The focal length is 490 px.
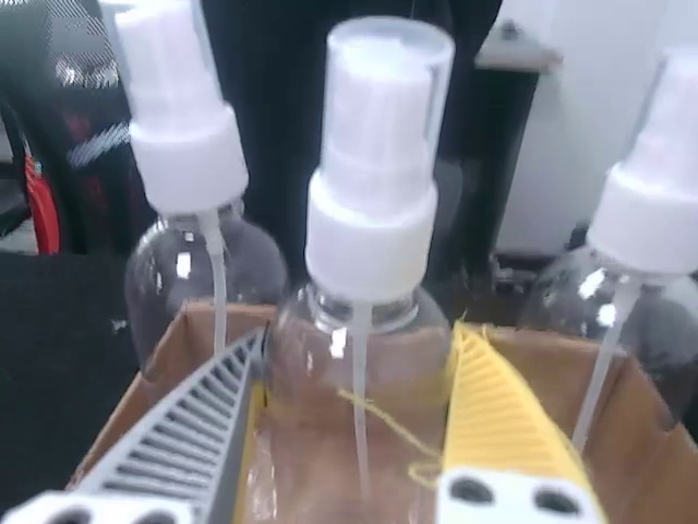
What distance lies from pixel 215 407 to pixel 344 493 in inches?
1.63

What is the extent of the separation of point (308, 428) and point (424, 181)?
0.202 ft

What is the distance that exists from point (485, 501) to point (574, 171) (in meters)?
1.662

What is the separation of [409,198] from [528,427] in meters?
0.049

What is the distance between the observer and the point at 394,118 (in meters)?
0.075

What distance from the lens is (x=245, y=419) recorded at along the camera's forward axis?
10.3 centimetres

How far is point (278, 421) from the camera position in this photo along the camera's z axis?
0.115 meters

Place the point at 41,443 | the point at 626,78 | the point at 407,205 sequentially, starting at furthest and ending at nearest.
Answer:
the point at 626,78, the point at 41,443, the point at 407,205

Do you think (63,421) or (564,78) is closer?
(63,421)

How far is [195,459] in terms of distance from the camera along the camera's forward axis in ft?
0.281

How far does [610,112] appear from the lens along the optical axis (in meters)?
1.425

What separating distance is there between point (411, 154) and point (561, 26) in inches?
61.79

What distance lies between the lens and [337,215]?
3.32 inches

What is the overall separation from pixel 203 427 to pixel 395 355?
0.130 ft

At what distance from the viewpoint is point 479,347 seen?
0.117m

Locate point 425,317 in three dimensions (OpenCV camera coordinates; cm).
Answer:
(1.9, 1.3, 10.6)

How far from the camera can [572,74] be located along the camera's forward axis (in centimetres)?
142.9

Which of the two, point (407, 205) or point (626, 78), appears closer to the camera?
point (407, 205)

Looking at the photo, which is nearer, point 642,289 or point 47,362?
point 642,289

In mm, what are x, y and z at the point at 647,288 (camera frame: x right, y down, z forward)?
(69, 8, 110)

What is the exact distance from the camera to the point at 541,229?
1.663m

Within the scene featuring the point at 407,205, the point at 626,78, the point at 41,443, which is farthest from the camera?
the point at 626,78

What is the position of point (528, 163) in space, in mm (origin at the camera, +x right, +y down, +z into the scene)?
(612, -288, 1580)
